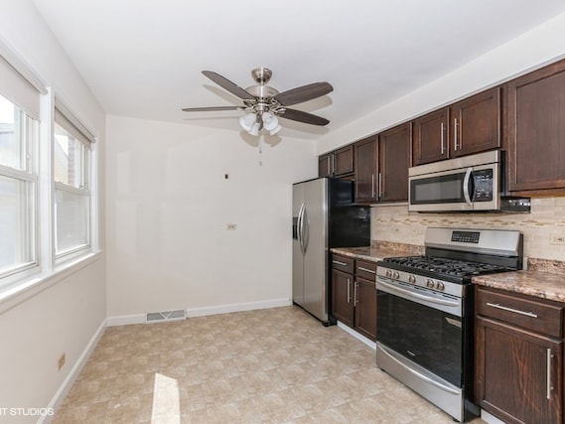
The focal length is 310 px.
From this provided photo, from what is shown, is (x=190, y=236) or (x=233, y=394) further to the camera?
(x=190, y=236)

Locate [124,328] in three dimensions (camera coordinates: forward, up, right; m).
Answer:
(3.69, -1.39, -1.89)

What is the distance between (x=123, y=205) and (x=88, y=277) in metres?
1.10

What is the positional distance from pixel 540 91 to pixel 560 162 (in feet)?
1.56

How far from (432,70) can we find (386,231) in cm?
191

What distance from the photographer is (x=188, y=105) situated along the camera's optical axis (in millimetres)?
3386

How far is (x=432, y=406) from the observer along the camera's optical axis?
2.19m

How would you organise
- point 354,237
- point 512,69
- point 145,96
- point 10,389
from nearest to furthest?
point 10,389, point 512,69, point 145,96, point 354,237

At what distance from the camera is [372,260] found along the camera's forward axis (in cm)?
302

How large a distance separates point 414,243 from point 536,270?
121 centimetres

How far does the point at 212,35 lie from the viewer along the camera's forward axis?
206 centimetres

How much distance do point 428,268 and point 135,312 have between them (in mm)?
3428

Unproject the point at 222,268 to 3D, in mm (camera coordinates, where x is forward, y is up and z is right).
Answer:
(4252, -785, -824)

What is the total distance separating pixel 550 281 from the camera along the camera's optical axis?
1856 millimetres

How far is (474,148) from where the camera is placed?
234cm

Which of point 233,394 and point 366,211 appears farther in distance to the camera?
point 366,211

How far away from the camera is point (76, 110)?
2559 mm

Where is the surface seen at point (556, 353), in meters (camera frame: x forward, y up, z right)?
(1.60, -0.75, 1.45)

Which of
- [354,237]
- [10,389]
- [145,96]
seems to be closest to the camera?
[10,389]

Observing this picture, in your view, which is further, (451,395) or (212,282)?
(212,282)

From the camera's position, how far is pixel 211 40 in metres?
2.12

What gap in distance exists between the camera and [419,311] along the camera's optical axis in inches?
91.9

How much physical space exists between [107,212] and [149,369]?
6.50 feet
